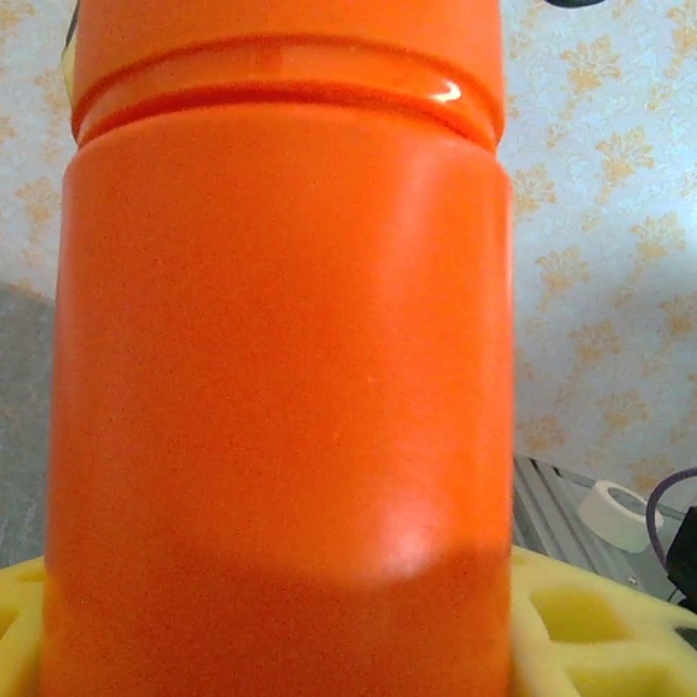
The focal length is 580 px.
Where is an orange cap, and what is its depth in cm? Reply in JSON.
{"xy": [150, 54], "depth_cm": 5.5}
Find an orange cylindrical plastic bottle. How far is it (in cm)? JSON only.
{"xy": [280, 477], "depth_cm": 5.1}
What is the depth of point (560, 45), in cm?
54.2
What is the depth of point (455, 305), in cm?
5.5
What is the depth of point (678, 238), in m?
0.589
